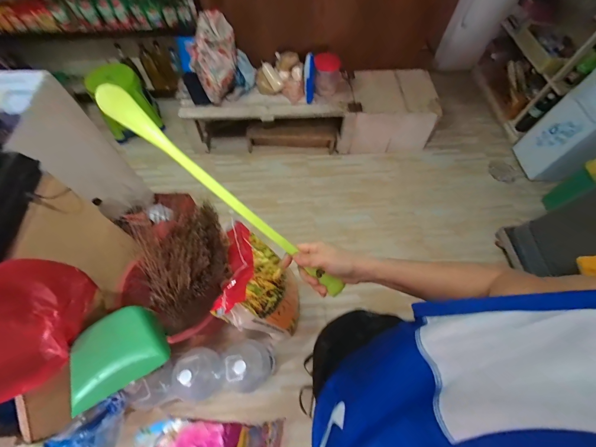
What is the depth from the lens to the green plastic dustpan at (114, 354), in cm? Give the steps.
Opposite edges: (70, 386), (164, 331)
True span parallel to the image plane ≈ 26.0 cm
Apparent span = √((164 − 70)² + (386 − 331)²) = 109 px
Focal length ≈ 270 px
Distance = focal length × true span / apparent span = 270 × 26.0 / 109 = 64.4 cm
